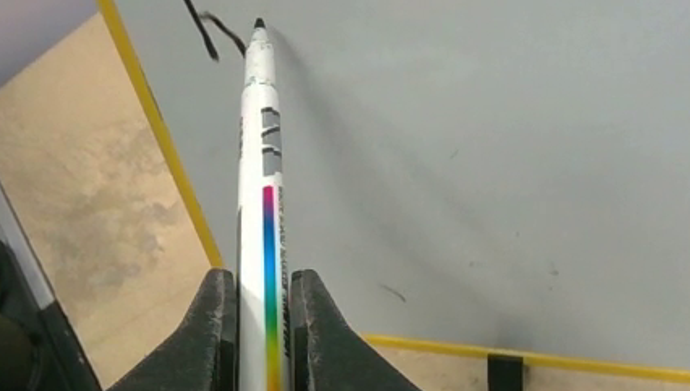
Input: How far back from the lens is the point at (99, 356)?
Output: 37.2 centimeters.
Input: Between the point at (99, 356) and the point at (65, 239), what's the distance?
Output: 9.4 centimeters.
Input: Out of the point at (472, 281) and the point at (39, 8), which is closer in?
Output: The point at (472, 281).
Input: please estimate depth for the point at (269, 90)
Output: 18.6 centimeters.
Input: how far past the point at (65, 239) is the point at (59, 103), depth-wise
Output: 8.1 centimeters.
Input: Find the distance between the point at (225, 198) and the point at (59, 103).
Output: 29.1 centimeters.
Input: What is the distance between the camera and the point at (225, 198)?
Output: 28.3 centimeters.
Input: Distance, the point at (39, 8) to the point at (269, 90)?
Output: 46.0 centimeters.
